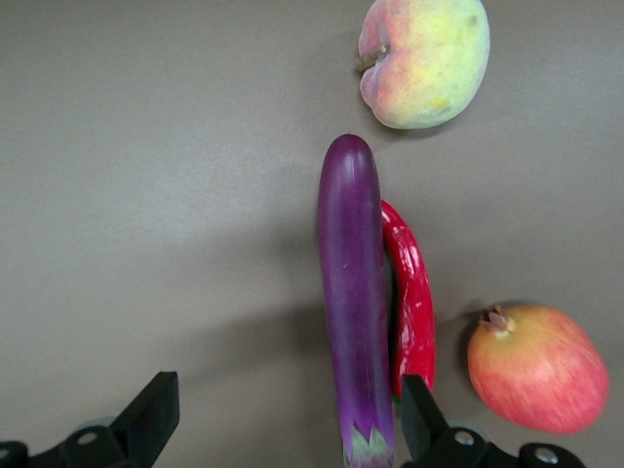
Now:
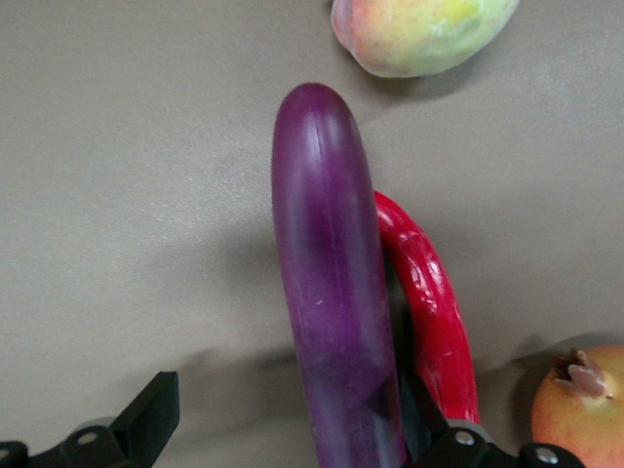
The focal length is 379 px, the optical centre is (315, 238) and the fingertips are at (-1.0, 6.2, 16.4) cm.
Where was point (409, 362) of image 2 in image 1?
[394, 307]
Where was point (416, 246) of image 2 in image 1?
[404, 235]
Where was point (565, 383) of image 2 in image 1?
[486, 323]
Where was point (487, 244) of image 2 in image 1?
[449, 236]
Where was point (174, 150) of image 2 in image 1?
[245, 163]
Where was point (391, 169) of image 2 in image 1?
[390, 183]
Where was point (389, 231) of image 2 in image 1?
[387, 225]
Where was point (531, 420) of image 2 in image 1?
[467, 349]
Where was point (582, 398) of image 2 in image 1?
[495, 332]
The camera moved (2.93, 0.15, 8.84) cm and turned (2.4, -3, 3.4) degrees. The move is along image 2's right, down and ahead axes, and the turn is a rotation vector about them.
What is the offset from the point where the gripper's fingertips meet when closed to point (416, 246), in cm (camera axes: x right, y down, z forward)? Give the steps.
Same point in image 1: (404, 235)
Lens distortion: small
Corrected for the turn = (404, 235) rotated by (-2.4, 3, -3.4) degrees = (425, 245)
Shift in x = 425 - 416 = 9 px, too small to triangulate
Depth by eye ≈ 16.2 cm
Right of the camera = (x - centre x) · depth / focal length = (416 - 315) · 16.2 / 379 = 4.3 cm
Down from the camera = (y - centre y) · depth / focal length = (246 - 238) · 16.2 / 379 = 0.3 cm
From the fingertips = (right, down, depth) - fingertips = (4.3, 0.3, 16.2) - (-1.0, 6.2, 16.4) = (5.3, -5.9, -0.2) cm
Is that point where the fingertips would close? no
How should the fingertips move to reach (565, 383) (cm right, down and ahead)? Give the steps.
Same point in image 1: (486, 323)
Lens distortion: small
Corrected for the turn = (486, 323) rotated by (-2.4, 3, -3.4) degrees = (518, 331)
Shift in y = 331 - 383 = -52 px
Pixels from centre = 331 - 238 = 93 px
Depth = (focal length · move down - pixels from centre · move ahead) / shift = (379 · 0.15 - 93 · 8.84) / (-52) = (56.85 - 822.12) / (-52) = -765.27 / (-52) = 14.7 cm
Right of the camera ≈ 9.9 cm
Down from the camera ≈ 5.7 cm
From the fingertips = (right, down, depth) - fingertips = (9.9, 5.7, 14.7) - (-1.0, 6.2, 16.4) = (10.9, -0.5, -1.7) cm
Is that point where the fingertips would close? no
